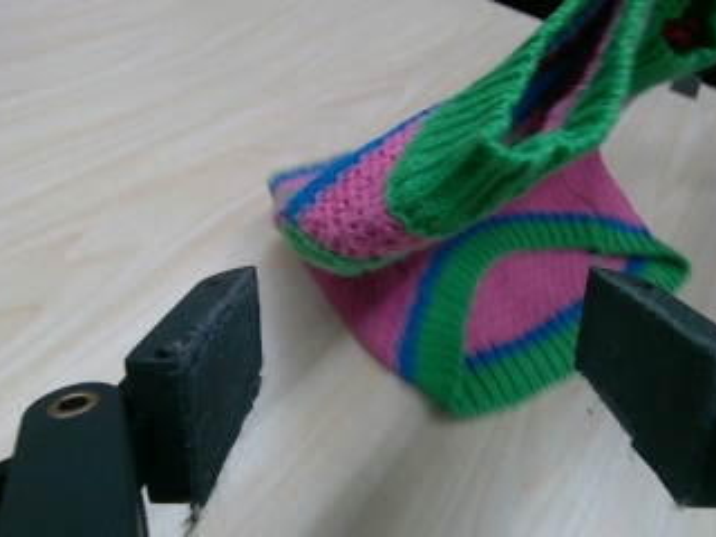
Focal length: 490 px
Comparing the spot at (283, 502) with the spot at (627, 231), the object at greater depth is the spot at (627, 231).
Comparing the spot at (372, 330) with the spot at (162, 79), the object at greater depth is the spot at (162, 79).
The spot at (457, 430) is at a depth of 16.3 centimeters.
